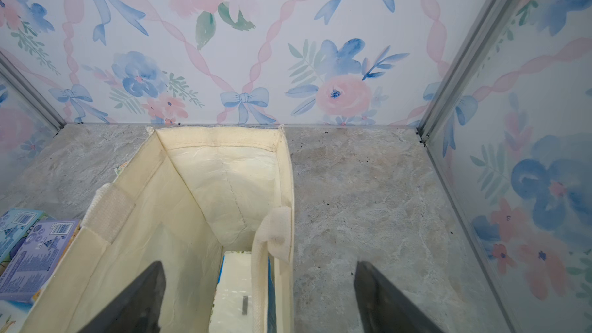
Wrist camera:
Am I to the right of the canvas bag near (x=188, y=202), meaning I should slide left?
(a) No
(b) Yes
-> b
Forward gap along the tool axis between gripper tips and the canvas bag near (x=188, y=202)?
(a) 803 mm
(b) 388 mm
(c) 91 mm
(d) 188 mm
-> d
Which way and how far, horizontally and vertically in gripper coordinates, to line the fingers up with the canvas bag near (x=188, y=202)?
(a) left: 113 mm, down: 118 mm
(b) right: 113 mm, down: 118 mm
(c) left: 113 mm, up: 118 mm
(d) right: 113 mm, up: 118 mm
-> a
